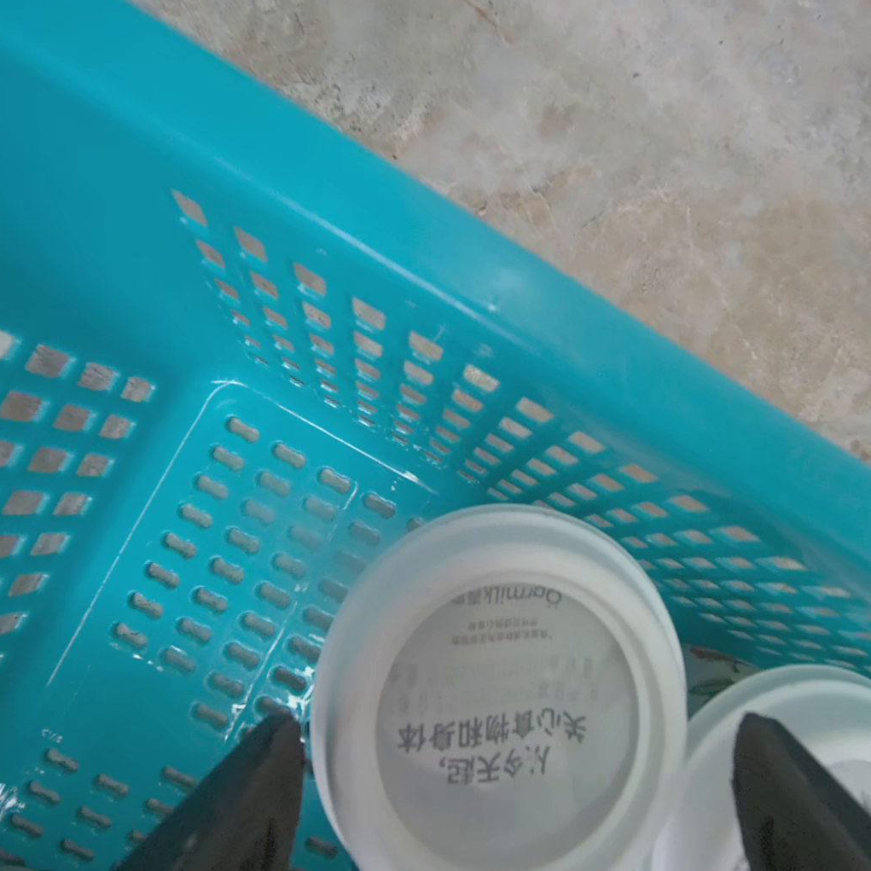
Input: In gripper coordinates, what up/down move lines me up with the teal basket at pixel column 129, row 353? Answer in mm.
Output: It's 32 mm up in the gripper's frame.
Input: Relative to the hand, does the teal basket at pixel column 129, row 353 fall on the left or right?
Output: Hmm, left.
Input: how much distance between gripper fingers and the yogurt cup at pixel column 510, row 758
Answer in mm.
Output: 12 mm away.
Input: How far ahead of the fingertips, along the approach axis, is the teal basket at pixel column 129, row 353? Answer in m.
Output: Roughly 0.079 m ahead of the tips.
